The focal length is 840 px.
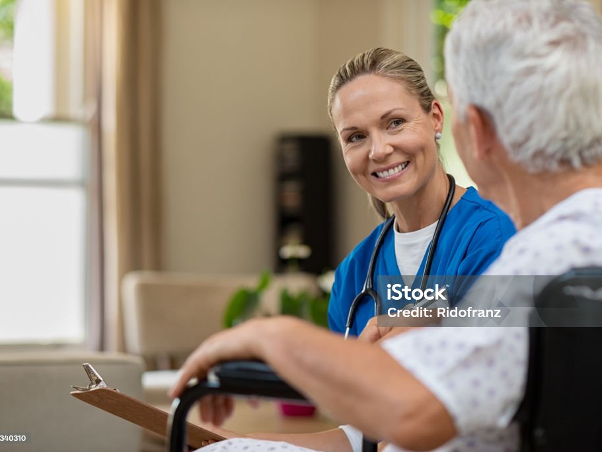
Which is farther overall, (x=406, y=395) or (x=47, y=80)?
(x=47, y=80)

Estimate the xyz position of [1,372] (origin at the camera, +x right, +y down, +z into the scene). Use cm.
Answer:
(-74, 36, 207)

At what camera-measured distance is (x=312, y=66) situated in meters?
6.33

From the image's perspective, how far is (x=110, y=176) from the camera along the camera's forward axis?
550 cm

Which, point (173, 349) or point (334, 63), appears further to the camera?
point (334, 63)

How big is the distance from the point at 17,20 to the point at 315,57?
6.98 ft

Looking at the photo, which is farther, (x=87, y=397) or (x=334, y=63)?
(x=334, y=63)

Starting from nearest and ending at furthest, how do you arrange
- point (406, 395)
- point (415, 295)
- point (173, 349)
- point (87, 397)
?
point (406, 395), point (87, 397), point (415, 295), point (173, 349)

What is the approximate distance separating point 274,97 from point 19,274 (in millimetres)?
2210

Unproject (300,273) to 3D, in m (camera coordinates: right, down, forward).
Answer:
(0.00, 0.33, 5.86)

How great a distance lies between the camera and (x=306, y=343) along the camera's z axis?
850mm

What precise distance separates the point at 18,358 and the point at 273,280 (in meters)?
2.71

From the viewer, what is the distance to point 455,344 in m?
0.80

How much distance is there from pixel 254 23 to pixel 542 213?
5472 mm

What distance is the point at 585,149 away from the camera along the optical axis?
922 millimetres

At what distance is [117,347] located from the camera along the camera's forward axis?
5.37 m

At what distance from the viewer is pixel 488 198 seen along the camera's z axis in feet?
3.40

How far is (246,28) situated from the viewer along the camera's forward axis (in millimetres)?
6165

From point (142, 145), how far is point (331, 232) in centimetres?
147

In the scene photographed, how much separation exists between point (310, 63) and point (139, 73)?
53.7 inches

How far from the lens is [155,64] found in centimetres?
575

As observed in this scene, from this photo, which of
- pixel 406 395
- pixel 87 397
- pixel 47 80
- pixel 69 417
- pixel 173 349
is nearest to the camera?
pixel 406 395

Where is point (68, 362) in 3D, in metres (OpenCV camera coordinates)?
(-0.59, 0.35, 2.15)
